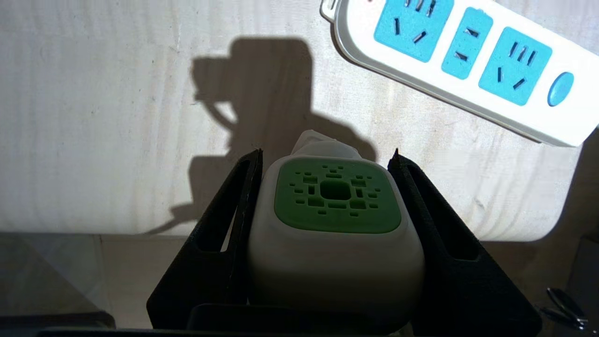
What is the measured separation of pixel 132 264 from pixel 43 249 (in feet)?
0.86

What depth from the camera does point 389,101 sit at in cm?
19.9

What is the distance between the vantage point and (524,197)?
0.747 feet

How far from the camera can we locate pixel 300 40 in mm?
183

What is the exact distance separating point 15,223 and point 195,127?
0.447 feet

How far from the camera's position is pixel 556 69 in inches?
6.89

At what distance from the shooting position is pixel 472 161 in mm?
216

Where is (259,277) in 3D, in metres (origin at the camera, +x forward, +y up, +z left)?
(0.076, -0.026, 0.010)

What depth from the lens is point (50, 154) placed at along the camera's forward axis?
185 millimetres

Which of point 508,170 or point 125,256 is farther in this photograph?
point 125,256

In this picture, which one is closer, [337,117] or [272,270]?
[272,270]

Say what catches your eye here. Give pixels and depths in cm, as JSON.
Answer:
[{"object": "power strip", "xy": [468, 65], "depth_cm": 16.8}, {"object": "green vented panel", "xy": [334, 220], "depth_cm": 8.0}]

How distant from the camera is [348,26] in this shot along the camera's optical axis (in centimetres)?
15.6

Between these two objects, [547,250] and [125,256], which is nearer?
[125,256]

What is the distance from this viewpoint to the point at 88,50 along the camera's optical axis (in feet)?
0.56

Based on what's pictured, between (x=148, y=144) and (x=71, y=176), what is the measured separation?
0.05 m

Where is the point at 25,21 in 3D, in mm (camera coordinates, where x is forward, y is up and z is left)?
(164, 82, 148)

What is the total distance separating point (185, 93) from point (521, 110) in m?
0.20
